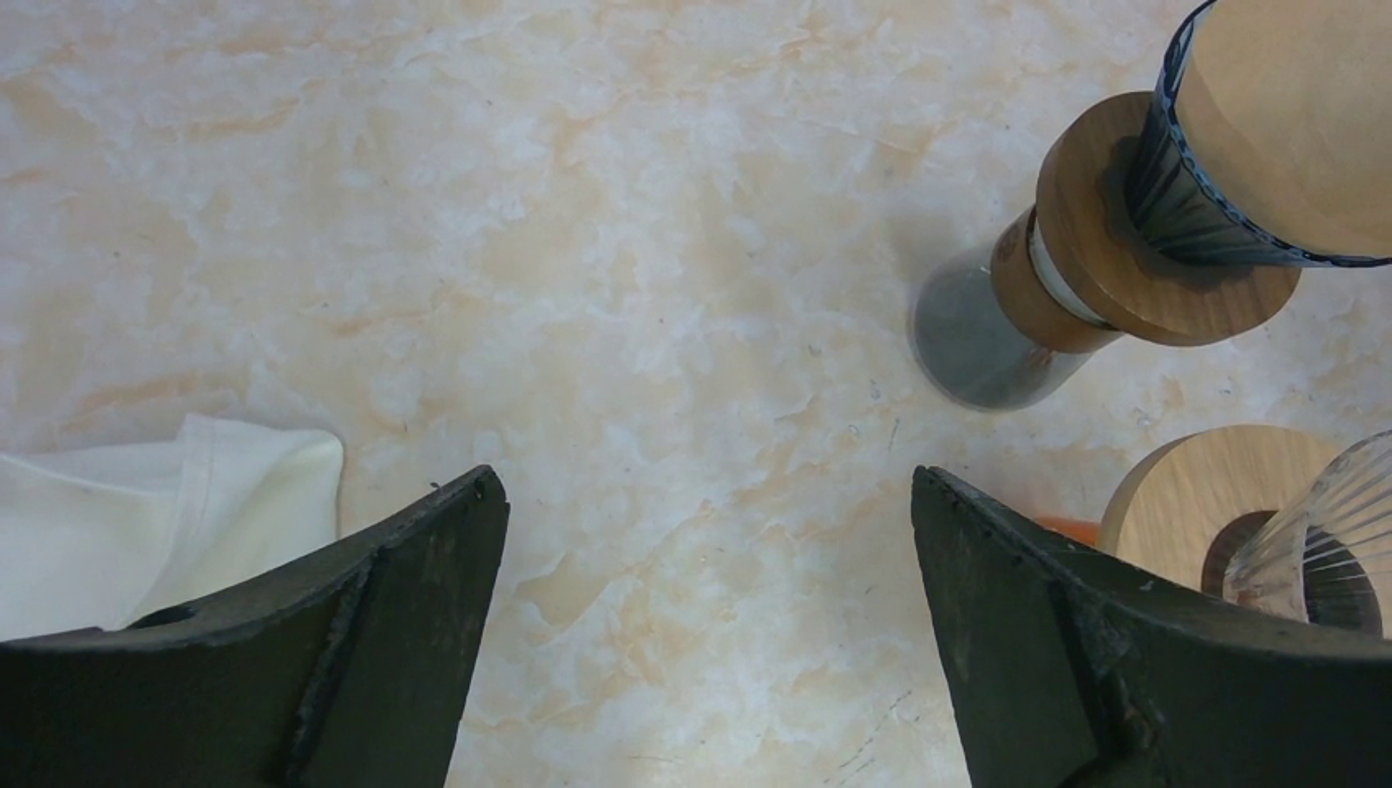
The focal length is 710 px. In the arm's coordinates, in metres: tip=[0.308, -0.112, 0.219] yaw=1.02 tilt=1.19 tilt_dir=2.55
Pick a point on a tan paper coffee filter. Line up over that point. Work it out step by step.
Tan paper coffee filter: at (1282, 107)
Spot straight below the gripper: (671, 568)
Error right in the image ≈ 0.141 m
Error up in the image ≈ 0.092 m
Image right, in the arm's axes = (cos(yaw), sin(yaw)) = (cos(1.02), sin(1.02)) = (0.523, 0.852)
Image up, in the arm's axes = (-sin(yaw), cos(yaw)) = (-0.852, 0.523)
Move = error right * image right + error up * image up = 0.141 * (0.523, 0.852) + 0.092 * (-0.852, 0.523) = (-0.005, 0.168) m
Target = tip + move = (0.308, -0.112) + (-0.005, 0.168) = (0.303, 0.056) m
Length of the move = sqrt((-0.005)^2 + 0.168^2) = 0.168 m
Lined up before moving (within 0.02 m)? 0.168 >= 0.02, so no
